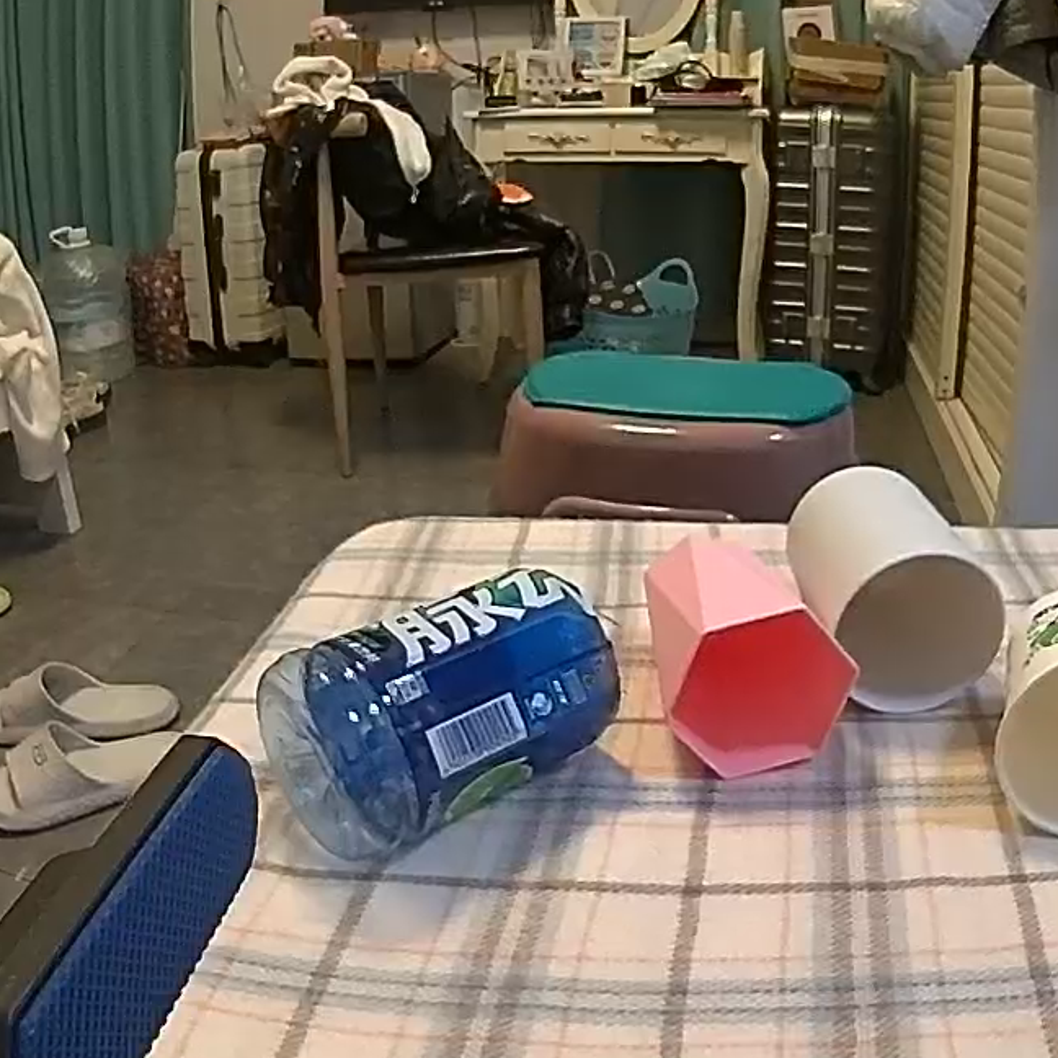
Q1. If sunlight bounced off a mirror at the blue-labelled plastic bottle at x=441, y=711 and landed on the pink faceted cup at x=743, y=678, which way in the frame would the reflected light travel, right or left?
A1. right

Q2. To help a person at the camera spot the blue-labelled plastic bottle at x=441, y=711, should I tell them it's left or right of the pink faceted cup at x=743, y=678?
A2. left

